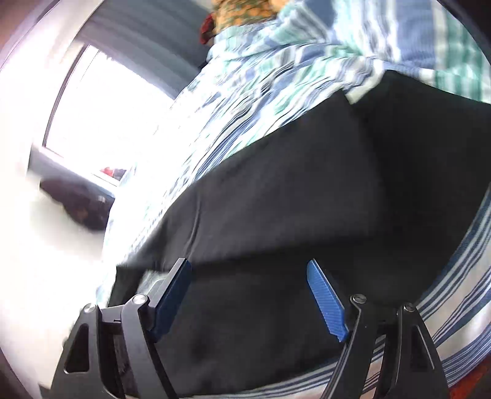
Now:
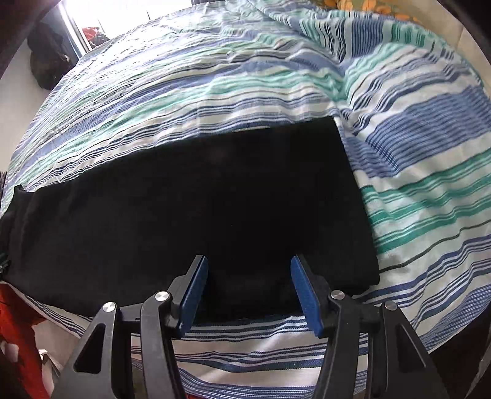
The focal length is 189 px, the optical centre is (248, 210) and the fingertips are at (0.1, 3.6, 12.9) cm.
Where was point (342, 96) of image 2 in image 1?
[357, 53]
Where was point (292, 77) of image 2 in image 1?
[318, 67]
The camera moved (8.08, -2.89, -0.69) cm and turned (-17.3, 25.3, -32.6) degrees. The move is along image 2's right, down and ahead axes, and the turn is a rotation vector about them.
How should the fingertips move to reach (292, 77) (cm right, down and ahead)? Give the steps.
Match in image 1: (318, 67)
Lens distortion: too large to triangulate
Estimated depth ≈ 21.5 cm
Right of the camera ≈ 6.2 cm
Down from the camera ≈ -18.9 cm
From the fingertips = (right, down, depth) − fingertips = (6.2, -18.9, 21.5) − (0.1, 3.6, 12.9) = (6.1, -22.5, 8.6) cm
If I closed now, would that point be between the fingertips? no
